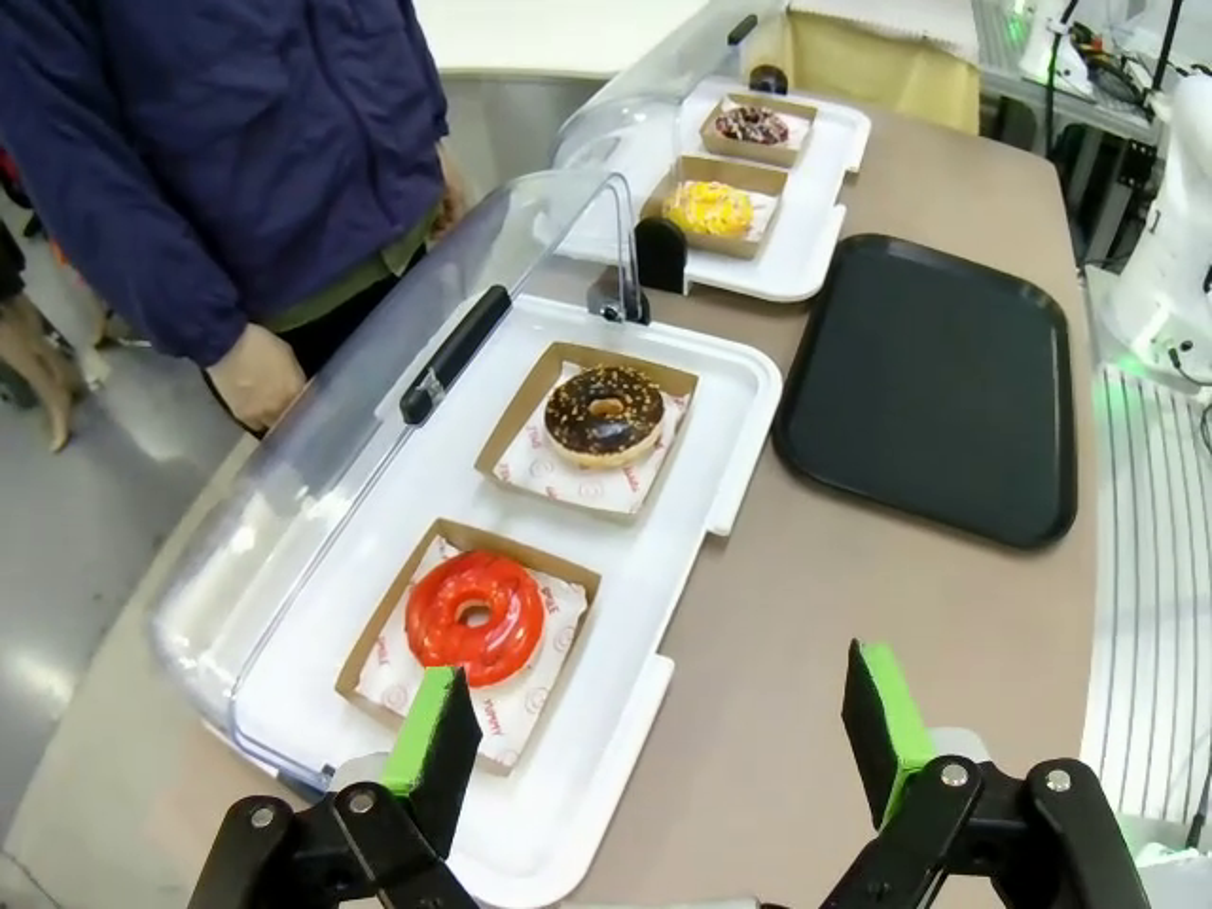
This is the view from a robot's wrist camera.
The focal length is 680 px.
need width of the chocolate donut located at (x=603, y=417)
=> 9.2 cm
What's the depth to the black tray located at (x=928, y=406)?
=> 55.0 cm
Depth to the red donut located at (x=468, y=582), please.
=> 44.0 cm
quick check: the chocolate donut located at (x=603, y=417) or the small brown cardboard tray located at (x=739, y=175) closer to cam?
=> the chocolate donut
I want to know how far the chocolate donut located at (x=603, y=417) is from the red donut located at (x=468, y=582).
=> 17.2 cm
